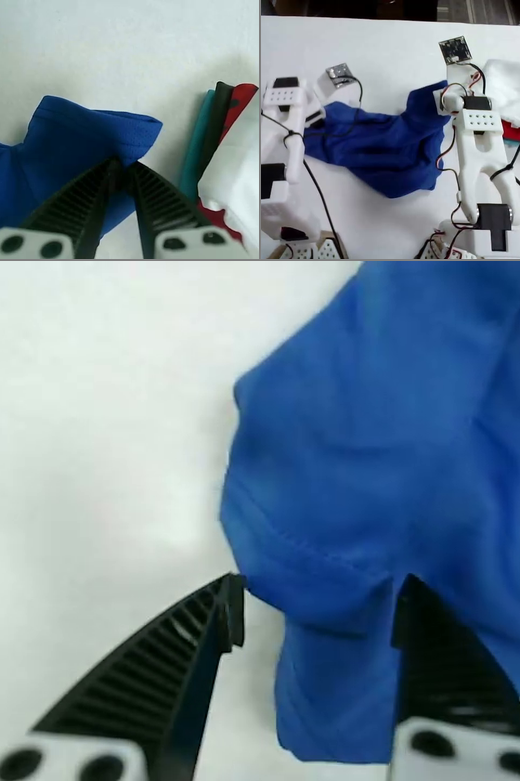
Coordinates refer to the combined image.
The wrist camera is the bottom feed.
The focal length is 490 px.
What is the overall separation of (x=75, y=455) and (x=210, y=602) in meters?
0.10

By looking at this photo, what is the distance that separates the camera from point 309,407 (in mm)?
144

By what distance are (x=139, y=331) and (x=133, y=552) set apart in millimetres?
80

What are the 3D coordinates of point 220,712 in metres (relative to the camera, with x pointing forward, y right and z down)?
(0.197, -0.016, 0.077)

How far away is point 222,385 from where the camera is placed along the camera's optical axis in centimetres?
16.2

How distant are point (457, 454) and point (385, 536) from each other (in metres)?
0.03

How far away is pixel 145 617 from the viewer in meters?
0.20

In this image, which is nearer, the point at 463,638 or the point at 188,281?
the point at 463,638

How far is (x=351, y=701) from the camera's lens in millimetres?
160

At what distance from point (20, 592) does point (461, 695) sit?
7.25 inches

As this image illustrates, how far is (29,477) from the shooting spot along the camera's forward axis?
192mm

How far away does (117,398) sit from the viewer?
0.571 ft

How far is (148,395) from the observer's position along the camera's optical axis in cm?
17.0

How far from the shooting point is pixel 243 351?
0.516ft

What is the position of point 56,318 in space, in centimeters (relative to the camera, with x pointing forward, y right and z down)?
(17.2, -7.1, -7.1)

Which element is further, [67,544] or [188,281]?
[67,544]

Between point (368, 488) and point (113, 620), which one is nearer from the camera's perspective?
point (368, 488)

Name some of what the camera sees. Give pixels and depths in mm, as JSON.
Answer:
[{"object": "blue shirt", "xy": [408, 456], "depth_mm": 142}]
